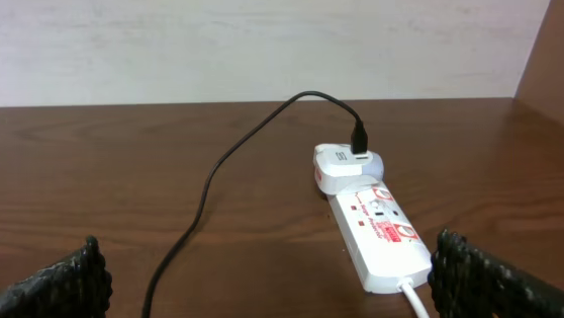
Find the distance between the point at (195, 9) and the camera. In this image, the depth of the point at (195, 9) is roughly 0.517 meters.
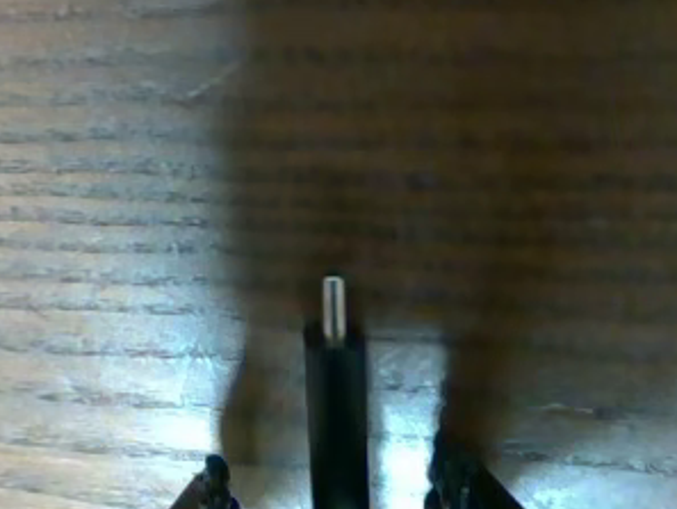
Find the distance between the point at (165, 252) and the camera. In this image, the depth of the point at (165, 252) is roughly 0.085 meters.
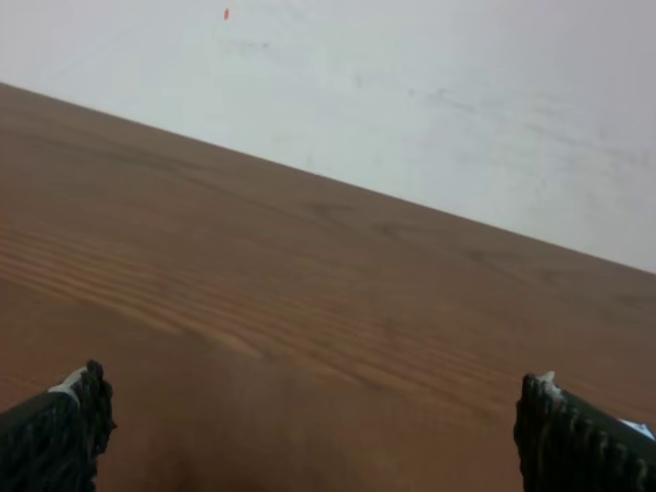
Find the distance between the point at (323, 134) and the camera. In this image, the depth of the point at (323, 134) is roughly 0.593 meters.
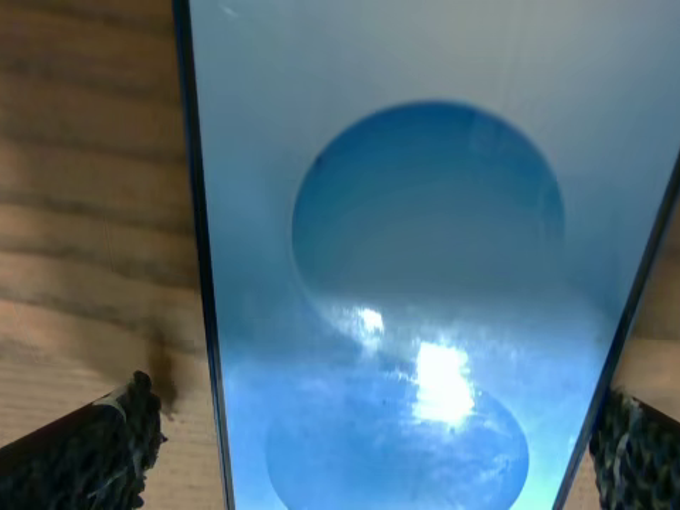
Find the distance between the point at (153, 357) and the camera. In this image, the depth of the point at (153, 357) is roughly 0.099 meters.
